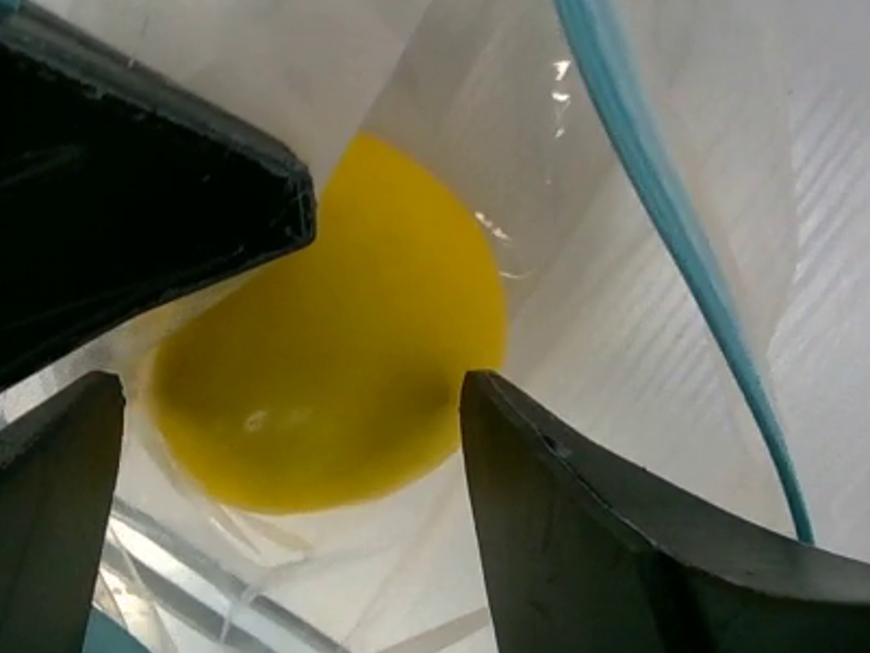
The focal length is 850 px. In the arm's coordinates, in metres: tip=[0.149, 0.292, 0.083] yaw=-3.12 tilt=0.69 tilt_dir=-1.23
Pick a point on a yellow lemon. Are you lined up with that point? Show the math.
Yellow lemon: at (306, 393)
Where the gripper would land if it went straight down: (293, 378)
Error right in the picture: about 0.003 m
Error up in the picture: about -0.003 m
Picture right, in the arm's axes = (cos(yaw), sin(yaw)) = (cos(-3.12), sin(-3.12)) = (-1.000, -0.022)
Picture up, in the arm's axes = (-sin(yaw), cos(yaw)) = (0.022, -1.000)
Move = error right * picture right + error up * picture up = 0.003 * (-1.000, -0.022) + (-0.003) * (0.022, -1.000) = (-0.003, 0.003) m
Target = tip + move = (0.149, 0.292) + (-0.003, 0.003) = (0.146, 0.295) m
Distance to move = sqrt((-0.003)^2 + 0.003^2) = 0.004 m
Lined up (within 0.02 m)? 0.004 < 0.02, so yes
